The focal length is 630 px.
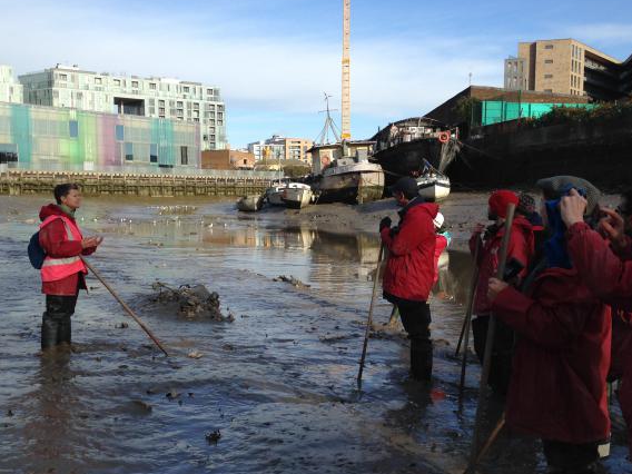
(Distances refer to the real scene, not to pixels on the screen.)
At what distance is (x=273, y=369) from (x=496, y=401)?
7.78ft

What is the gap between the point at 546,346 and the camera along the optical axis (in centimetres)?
310

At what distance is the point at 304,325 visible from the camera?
9.16m

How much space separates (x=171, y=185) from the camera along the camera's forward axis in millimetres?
63517

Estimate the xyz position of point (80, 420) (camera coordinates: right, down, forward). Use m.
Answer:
(-1.92, 1.49, 5.08)

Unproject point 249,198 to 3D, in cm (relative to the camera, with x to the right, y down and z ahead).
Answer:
(-508, -294, 4814)

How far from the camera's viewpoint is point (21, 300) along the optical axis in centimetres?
1027

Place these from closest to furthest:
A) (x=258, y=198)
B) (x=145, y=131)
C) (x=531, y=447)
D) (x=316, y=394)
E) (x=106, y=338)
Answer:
(x=531, y=447) < (x=316, y=394) < (x=106, y=338) < (x=258, y=198) < (x=145, y=131)

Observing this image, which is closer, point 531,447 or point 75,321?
point 531,447

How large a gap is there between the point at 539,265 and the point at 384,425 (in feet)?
8.22

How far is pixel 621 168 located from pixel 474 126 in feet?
54.2

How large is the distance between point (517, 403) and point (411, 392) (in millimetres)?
2915

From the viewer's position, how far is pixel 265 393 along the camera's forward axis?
5.97m

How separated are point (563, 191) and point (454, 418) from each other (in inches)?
112

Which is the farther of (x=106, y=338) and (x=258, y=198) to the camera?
(x=258, y=198)

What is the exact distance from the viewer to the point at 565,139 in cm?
3234

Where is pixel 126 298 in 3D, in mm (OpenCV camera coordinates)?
(-3211, 1046, 10577)

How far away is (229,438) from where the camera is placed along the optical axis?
15.9 ft

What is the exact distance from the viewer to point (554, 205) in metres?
3.05

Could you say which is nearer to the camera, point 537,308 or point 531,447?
point 537,308

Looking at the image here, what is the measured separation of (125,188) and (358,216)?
1269 inches

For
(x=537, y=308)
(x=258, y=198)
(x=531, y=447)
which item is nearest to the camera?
(x=537, y=308)

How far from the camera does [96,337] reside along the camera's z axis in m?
7.84
